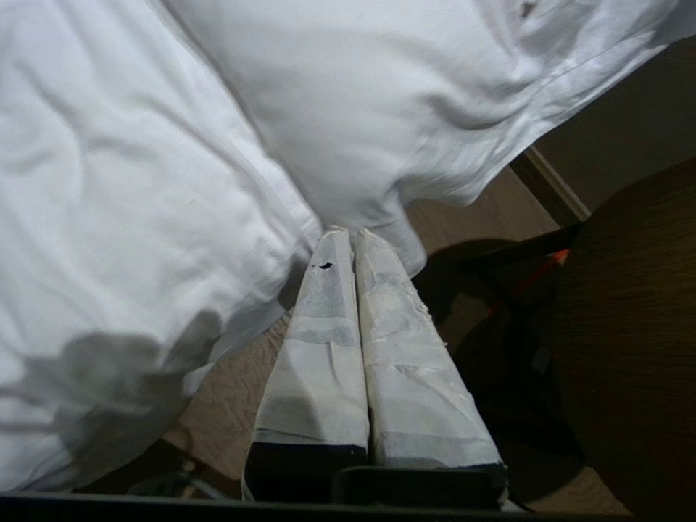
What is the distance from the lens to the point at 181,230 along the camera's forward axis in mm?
276

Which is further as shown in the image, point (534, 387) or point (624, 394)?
point (534, 387)

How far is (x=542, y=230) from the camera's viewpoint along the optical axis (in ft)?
3.67

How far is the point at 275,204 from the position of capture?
0.989ft

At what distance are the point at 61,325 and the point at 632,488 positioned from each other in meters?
0.48

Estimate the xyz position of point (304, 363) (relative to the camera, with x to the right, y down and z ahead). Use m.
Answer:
(-0.008, 0.019, 0.086)

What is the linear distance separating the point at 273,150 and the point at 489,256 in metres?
0.68

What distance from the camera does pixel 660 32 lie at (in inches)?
14.00

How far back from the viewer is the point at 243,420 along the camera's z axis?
81.9 cm

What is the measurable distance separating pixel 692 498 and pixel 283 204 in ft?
1.22

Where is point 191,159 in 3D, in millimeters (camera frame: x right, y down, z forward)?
(-96, -63, 281)

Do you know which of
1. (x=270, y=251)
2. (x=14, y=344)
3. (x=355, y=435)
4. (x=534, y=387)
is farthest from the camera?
(x=534, y=387)

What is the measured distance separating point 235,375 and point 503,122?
64.0 cm

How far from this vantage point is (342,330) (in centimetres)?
9.5

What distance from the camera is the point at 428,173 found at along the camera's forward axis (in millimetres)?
304

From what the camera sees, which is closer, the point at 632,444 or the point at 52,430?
the point at 52,430

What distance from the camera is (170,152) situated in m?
0.28

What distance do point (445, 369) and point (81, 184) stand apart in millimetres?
253

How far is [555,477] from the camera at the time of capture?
3.131 feet

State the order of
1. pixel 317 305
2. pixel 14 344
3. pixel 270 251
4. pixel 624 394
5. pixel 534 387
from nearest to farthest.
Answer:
pixel 317 305 < pixel 14 344 < pixel 270 251 < pixel 624 394 < pixel 534 387

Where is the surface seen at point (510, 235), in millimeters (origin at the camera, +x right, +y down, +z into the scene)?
(360, -58, 1090)

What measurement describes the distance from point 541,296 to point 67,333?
3.020 ft

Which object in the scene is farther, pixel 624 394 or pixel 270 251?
pixel 624 394
